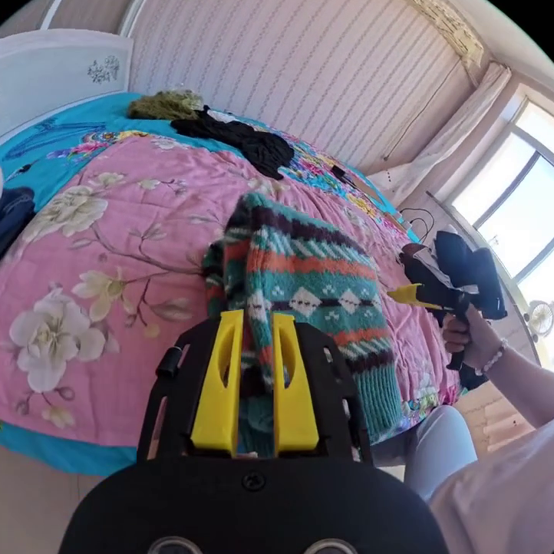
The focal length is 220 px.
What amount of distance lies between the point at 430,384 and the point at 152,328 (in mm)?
660

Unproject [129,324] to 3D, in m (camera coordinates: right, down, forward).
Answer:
(-0.178, 0.052, 0.219)

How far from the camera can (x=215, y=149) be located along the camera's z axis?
2.419 ft

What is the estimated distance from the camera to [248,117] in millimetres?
1542

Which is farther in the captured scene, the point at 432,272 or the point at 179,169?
the point at 432,272

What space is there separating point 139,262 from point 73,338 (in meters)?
0.14

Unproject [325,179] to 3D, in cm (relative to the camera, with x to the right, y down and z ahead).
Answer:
(26.9, -53.6, 113.2)

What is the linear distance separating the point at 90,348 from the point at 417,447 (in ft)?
2.50

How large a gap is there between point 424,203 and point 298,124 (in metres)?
1.46

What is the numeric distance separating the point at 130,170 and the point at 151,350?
0.46 metres

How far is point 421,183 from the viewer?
6.406ft

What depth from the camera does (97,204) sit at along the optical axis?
31.7 centimetres

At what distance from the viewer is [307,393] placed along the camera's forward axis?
0.235 ft

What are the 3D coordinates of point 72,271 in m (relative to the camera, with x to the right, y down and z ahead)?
(-0.275, -0.021, 0.213)

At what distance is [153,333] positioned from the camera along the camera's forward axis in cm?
23.0

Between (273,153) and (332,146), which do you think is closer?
(273,153)

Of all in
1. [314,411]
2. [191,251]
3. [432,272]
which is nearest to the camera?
[314,411]

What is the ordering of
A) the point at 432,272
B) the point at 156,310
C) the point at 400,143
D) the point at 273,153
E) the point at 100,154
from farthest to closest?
the point at 400,143 > the point at 273,153 > the point at 432,272 > the point at 100,154 > the point at 156,310

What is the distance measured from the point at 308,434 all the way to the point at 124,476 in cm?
5.8

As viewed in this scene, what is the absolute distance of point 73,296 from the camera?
196 mm

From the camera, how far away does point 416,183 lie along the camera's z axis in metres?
1.92

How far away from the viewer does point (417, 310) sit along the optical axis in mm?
619

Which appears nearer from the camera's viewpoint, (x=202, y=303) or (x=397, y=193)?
(x=202, y=303)
